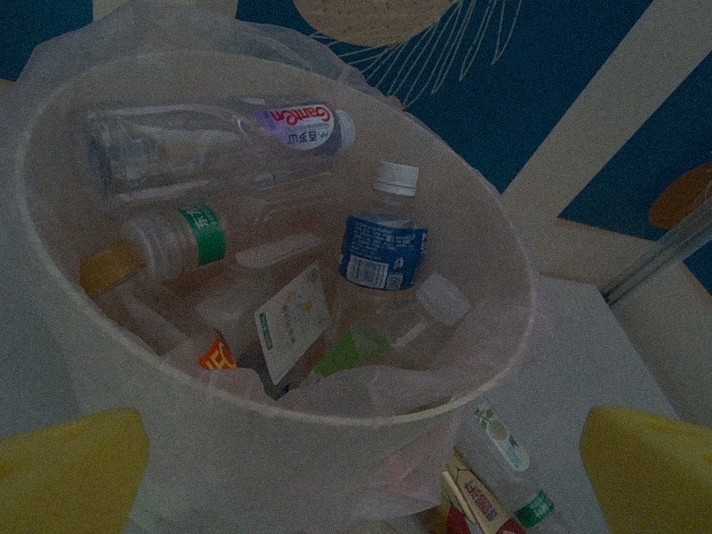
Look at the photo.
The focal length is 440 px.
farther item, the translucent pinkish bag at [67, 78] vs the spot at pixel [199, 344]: the spot at pixel [199, 344]
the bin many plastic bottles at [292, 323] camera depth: 33.0 centimetres
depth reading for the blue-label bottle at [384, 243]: 30.5 centimetres
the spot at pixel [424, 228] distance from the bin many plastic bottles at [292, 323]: 12.1 centimetres
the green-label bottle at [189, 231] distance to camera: 26.0 centimetres
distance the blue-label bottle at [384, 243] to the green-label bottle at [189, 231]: 12.7 centimetres
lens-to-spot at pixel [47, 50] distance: 19.9 centimetres
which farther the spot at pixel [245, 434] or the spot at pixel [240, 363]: the spot at pixel [240, 363]
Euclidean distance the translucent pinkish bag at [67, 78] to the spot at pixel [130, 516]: 30.9 centimetres
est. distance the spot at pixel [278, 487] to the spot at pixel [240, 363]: 12.9 centimetres
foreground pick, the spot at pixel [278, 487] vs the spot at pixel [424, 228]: the spot at pixel [278, 487]
